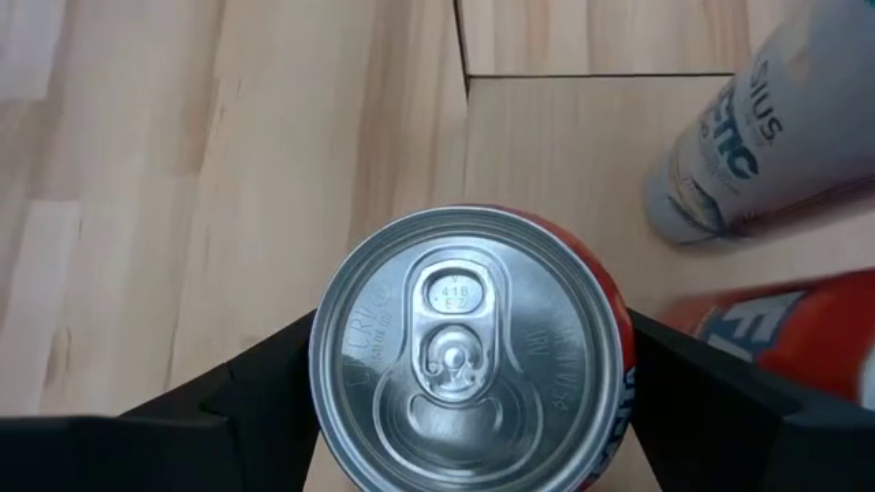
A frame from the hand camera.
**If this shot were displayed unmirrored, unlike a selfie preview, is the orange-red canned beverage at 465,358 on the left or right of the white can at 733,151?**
left

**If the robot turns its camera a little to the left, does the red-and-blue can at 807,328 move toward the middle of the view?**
no

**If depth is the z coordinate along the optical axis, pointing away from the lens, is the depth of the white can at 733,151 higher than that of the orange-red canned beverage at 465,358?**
yes

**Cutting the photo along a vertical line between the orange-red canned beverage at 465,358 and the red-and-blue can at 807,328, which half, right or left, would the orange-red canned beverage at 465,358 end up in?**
left

